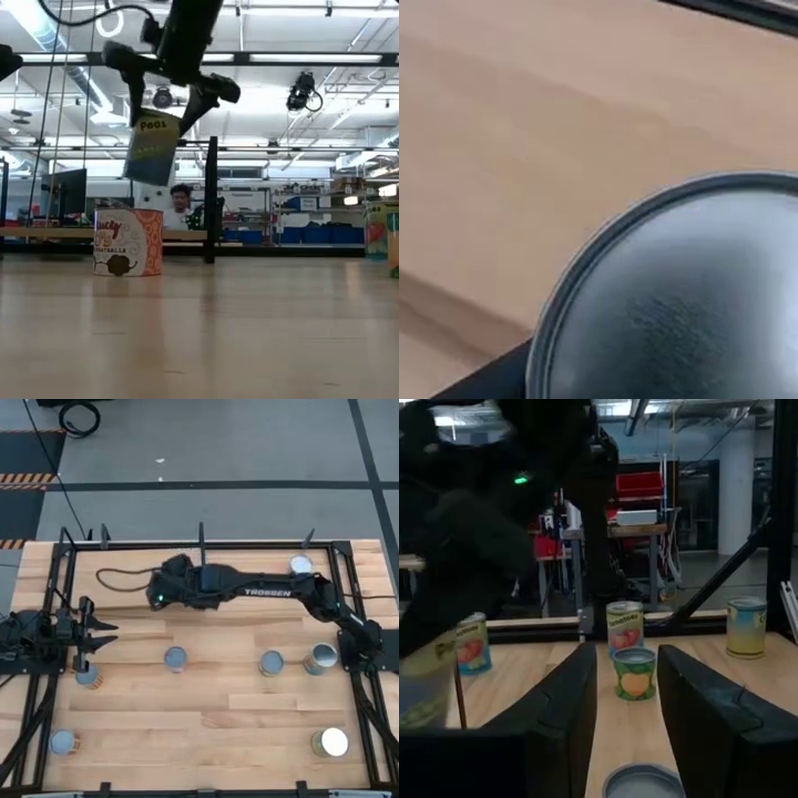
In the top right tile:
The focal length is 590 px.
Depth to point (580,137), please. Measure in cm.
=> It's 31.7 centimetres away.
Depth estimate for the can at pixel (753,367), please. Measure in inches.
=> Depth: 3.3 inches.
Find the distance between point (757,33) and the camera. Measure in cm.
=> Around 32.1 centimetres.
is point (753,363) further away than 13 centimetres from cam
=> no
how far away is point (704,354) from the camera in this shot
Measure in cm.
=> It's roughly 8.5 centimetres from the lens.
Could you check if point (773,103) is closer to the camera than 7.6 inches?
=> no
